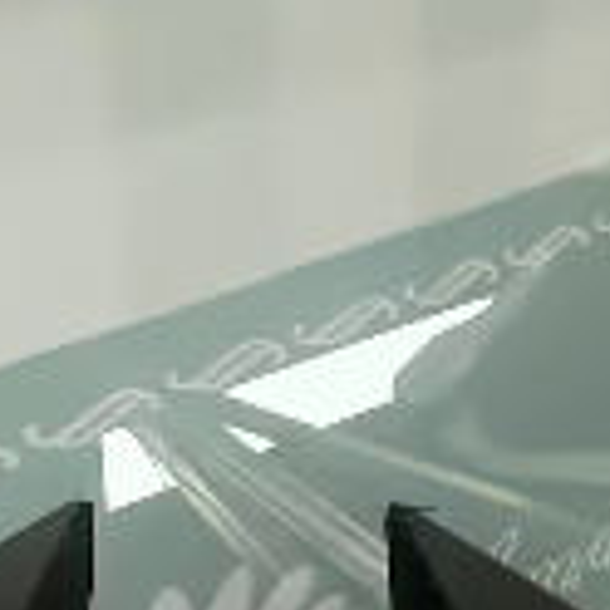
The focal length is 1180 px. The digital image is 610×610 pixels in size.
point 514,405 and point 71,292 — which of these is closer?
point 71,292

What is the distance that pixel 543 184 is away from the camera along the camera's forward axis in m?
0.32

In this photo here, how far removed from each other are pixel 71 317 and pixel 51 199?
0.03 metres

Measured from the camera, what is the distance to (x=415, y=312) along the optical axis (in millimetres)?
302

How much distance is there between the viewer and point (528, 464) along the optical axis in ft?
1.17

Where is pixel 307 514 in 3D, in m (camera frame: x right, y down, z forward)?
(0.001, 0.054, 0.302)

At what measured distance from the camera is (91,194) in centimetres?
23.2

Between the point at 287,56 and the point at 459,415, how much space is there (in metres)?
0.12

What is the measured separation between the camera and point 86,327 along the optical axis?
241 millimetres

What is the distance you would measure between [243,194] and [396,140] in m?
0.04

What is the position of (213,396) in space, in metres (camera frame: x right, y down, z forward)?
(-0.021, 0.021, 0.269)

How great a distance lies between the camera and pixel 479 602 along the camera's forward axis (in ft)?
0.30

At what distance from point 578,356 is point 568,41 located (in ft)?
0.32

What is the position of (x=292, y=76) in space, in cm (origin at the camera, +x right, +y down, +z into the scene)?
(-0.3, -4.8, 25.3)

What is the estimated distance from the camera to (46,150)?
223mm

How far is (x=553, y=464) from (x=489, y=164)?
110mm

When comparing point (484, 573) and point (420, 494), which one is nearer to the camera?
point (484, 573)

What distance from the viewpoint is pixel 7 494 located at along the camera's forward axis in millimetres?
243

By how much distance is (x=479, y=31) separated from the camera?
0.28 metres

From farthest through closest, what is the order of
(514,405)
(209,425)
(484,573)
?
(514,405)
(209,425)
(484,573)

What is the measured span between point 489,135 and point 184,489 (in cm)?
11.5

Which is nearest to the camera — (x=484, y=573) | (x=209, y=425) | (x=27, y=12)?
(x=484, y=573)

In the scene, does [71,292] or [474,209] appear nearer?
[71,292]
